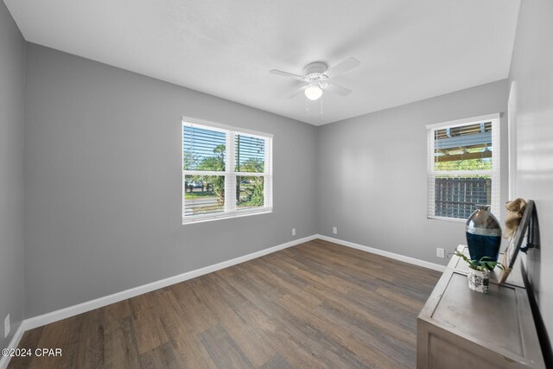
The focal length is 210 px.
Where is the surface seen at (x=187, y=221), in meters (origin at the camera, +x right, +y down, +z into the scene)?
(-1.19, 0.50, 2.84)

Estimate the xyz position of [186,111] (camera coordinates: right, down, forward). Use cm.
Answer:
(-119, -97, 278)

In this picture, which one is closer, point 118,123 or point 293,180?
point 118,123

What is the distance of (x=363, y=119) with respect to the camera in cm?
387

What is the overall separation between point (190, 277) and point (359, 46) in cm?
325

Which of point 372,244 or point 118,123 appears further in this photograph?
point 372,244

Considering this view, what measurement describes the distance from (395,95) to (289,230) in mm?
2824

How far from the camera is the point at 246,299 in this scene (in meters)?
2.34

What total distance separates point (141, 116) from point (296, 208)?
298cm

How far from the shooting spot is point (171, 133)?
2.67 metres

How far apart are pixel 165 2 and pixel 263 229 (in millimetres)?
3078

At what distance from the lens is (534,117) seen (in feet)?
3.57

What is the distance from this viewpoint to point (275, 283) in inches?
106

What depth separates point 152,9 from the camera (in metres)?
1.54

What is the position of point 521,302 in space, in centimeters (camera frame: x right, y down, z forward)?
(122, 59, 105)

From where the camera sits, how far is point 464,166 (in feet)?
9.44

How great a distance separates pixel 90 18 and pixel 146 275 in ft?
8.19

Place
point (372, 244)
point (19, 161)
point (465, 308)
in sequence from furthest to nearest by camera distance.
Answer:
1. point (372, 244)
2. point (19, 161)
3. point (465, 308)

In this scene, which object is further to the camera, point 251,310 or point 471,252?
point 251,310

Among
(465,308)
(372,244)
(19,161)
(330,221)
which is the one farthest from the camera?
(330,221)

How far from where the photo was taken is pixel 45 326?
1.90 metres

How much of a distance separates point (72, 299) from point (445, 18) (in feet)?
13.3

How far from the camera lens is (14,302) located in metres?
1.67
